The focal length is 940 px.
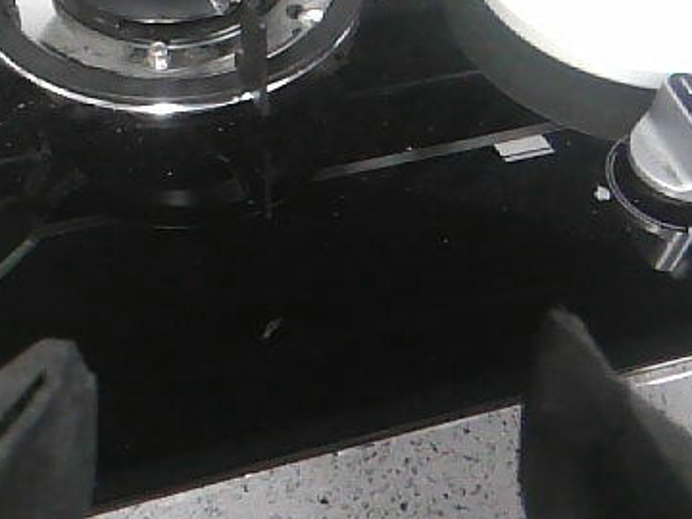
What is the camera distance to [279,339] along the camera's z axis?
322 millimetres

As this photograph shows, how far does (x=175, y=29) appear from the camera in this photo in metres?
0.384

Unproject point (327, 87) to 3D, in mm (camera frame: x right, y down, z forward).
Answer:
(-8, -72, 391)

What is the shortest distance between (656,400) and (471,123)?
5.13 inches

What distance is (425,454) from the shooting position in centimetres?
30.6

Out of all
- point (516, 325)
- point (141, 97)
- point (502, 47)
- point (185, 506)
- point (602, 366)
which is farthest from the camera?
point (502, 47)

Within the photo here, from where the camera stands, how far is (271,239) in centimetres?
34.6

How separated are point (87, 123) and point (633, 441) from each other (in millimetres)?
318

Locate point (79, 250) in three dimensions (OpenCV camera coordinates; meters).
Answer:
(-0.096, -0.003, 0.340)

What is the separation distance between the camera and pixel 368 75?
396mm

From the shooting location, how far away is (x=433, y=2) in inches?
16.69

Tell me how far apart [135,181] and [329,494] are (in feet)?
0.465

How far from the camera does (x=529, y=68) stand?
15.81 inches

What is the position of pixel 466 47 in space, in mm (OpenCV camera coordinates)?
(53, -93, 408)

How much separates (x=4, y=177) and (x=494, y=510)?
0.705 feet

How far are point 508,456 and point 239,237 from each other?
12.2 centimetres

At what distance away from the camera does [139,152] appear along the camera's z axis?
36.7 cm

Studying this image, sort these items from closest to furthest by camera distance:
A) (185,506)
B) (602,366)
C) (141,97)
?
(602,366), (185,506), (141,97)

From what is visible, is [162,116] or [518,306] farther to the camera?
[162,116]

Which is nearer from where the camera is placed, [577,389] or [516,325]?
[577,389]

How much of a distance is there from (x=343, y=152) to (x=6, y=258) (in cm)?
13.2

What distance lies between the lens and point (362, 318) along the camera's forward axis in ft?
1.077

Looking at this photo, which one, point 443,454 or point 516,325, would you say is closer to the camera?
point 443,454
